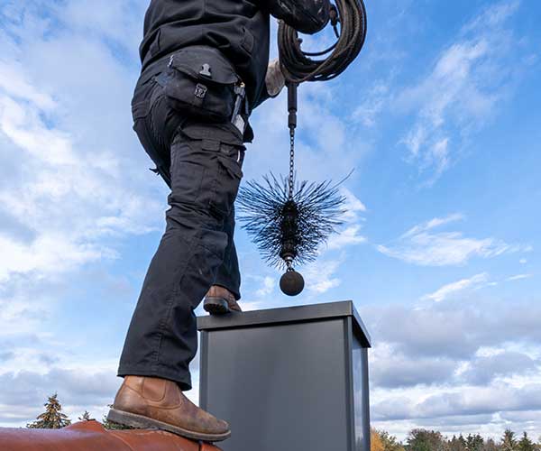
Can you tell how far the boot sole at (161, 426) is from the camera? Use metres. Round it. Format: JSON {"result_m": 2.1}
The cargo pocket at (227, 178) — depth? Use metres. Round it. Format: JSON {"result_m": 2.4}
what depth is the pocket flap at (205, 65) at
Use metres. Round it. Format: JSON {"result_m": 2.3}
how far away is the boot sole at (161, 426) from the pocket flap at (205, 65)
Use metres. Round it. Format: JSON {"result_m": 0.9}
is the camera less than 3.3 meters away from the black work trousers
Format: JSON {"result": true}
Please report the distance between the lens and the brown leather boot at (164, 409). Use metres. Round it. Format: JSON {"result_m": 2.1}
Depth reading at the surface at (199, 264)? Use metres. Round it. Format: JSON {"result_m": 2.3}
does the surface at (196, 285) sit further than 0.9 meters away from the lens
Format: JSON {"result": true}
